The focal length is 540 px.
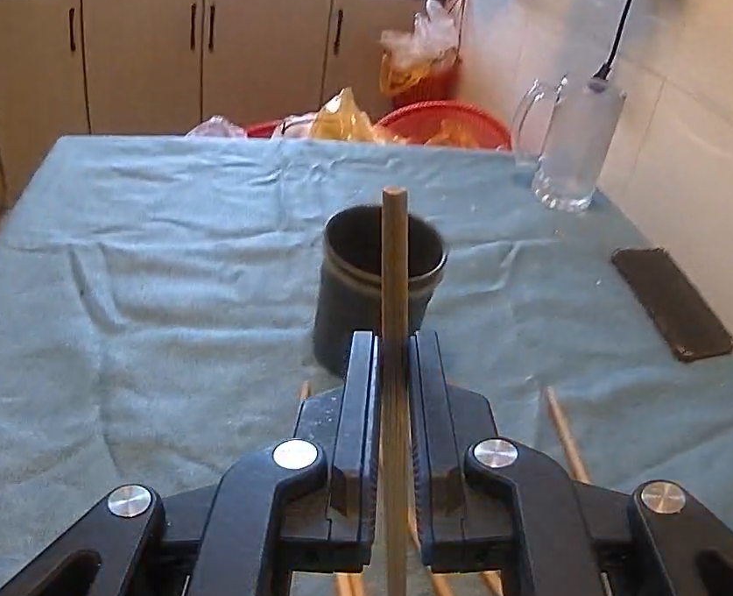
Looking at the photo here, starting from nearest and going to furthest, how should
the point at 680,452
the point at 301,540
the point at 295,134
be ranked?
the point at 301,540 < the point at 680,452 < the point at 295,134

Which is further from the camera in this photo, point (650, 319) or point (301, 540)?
point (650, 319)

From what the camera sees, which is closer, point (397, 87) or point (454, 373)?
point (454, 373)

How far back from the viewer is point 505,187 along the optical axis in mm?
635

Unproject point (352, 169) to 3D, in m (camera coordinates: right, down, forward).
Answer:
(-0.017, -0.147, 0.609)

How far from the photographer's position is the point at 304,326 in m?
0.417

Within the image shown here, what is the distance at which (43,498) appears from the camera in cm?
26.7

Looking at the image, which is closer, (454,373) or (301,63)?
(454,373)

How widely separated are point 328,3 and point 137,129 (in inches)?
27.40

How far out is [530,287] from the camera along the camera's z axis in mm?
490

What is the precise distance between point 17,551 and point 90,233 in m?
0.305

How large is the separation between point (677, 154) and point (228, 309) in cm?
62.1

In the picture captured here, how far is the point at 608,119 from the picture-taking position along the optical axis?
54.2 centimetres

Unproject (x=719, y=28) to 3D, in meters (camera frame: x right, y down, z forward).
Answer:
(0.459, -0.330, 0.521)

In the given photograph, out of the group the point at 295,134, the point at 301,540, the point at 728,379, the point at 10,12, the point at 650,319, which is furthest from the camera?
the point at 10,12

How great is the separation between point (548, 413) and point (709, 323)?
0.229 metres

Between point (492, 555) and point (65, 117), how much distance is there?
5.675 feet

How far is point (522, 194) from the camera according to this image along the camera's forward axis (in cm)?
62.8

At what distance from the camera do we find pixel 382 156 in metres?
0.645

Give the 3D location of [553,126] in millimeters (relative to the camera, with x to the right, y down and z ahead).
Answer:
(221, -197, 582)

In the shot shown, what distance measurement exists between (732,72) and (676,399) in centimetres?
43.1

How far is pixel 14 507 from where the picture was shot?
0.837 feet

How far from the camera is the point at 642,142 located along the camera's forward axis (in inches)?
28.03
